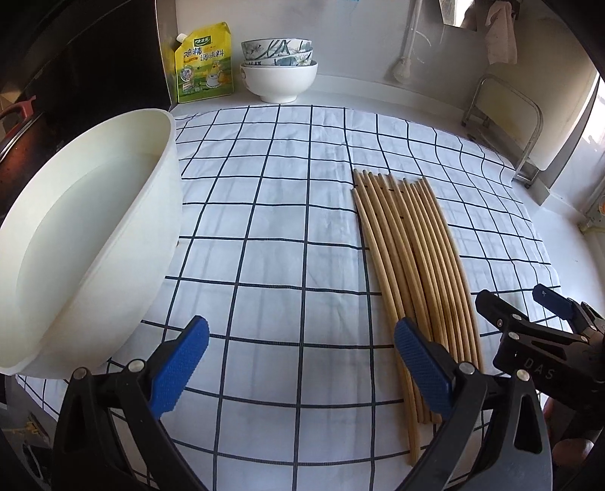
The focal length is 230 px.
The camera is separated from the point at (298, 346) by 14 cm.
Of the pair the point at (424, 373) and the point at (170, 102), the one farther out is the point at (170, 102).
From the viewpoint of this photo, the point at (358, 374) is 13 cm away.
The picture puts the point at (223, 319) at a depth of 14 cm.
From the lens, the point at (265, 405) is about 11 cm away.
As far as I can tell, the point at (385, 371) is 13 cm from the camera.
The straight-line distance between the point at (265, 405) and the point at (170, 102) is 52 cm.
